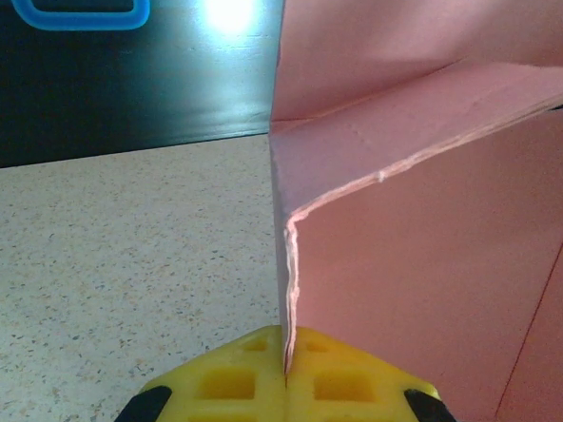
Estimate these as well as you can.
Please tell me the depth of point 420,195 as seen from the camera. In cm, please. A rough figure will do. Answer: Roughly 11 cm from the viewpoint.
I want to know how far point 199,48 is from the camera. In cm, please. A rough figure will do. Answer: 46 cm from the camera.
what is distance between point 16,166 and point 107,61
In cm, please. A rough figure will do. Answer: Roughly 16 cm.
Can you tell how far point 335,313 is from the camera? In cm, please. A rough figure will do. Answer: 12 cm from the camera.
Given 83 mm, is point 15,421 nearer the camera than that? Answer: no
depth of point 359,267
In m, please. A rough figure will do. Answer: Approximately 0.11 m.
